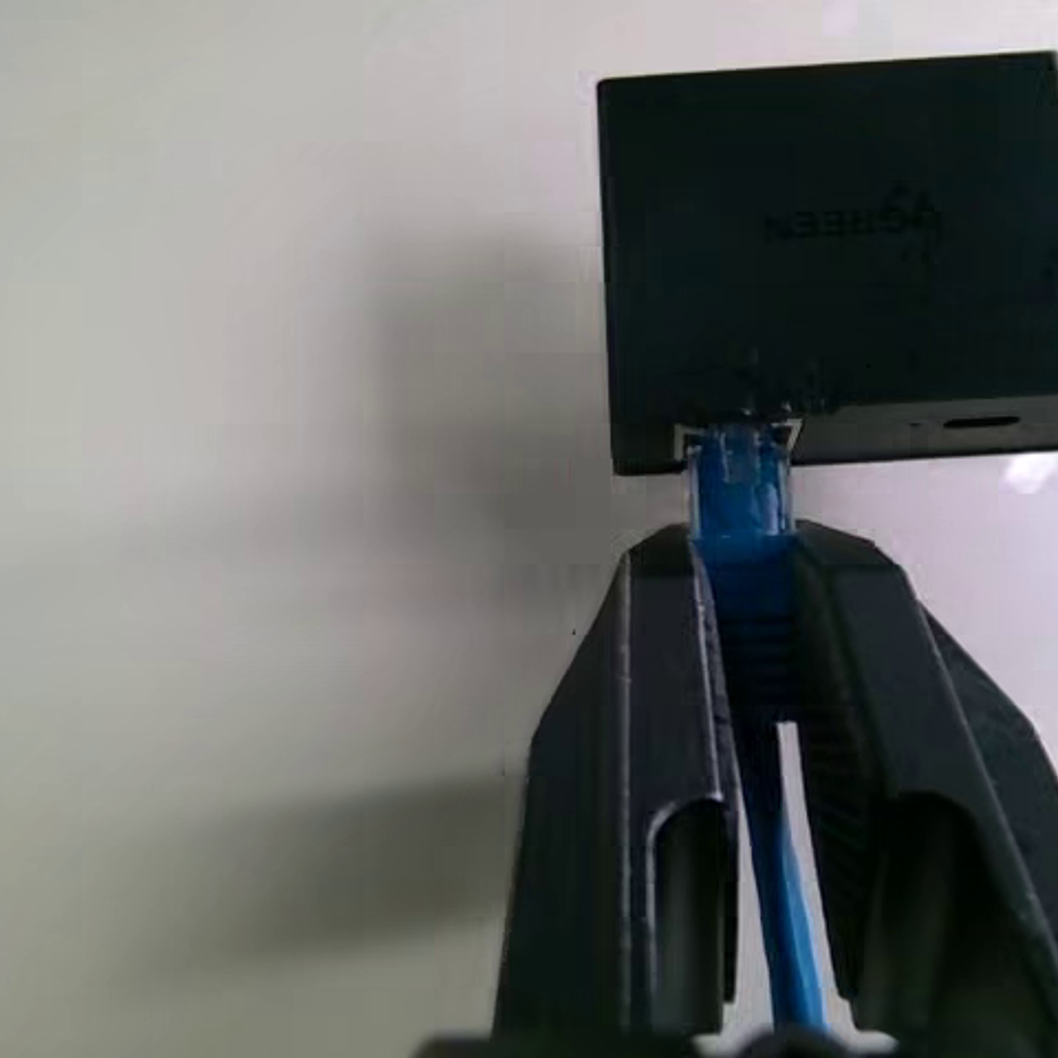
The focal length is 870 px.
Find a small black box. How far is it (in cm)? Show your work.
Location: (854, 252)
Opposite edges: (850, 64), (874, 460)
Apparent size = √((874 − 850)² + (460 − 64)²) = 397 px
True size ≈ 4.6 cm
Depth = focal length × true size / apparent size = 870 × 4.6 / 397 = 10.1 cm
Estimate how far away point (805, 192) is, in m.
0.097
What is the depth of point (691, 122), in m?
0.099
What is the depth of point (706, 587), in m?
0.082
